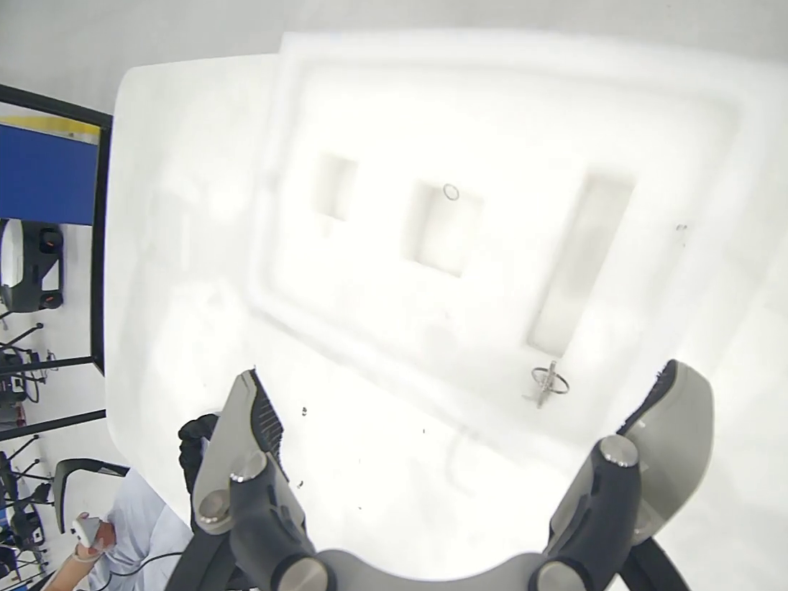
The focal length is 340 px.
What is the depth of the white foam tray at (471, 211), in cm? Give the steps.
Physical span ≈ 23.9 cm
Edges: (474, 435), (544, 35)
Span in pixels = √((544 − 474)² + (435 − 35)²) = 406 px
Distance = focal length × physical span ÷ span in pixels = 340 × 23.9 ÷ 406 = 20.0 cm
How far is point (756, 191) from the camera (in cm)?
15.7
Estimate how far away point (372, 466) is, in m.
0.30
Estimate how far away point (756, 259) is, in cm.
16.3
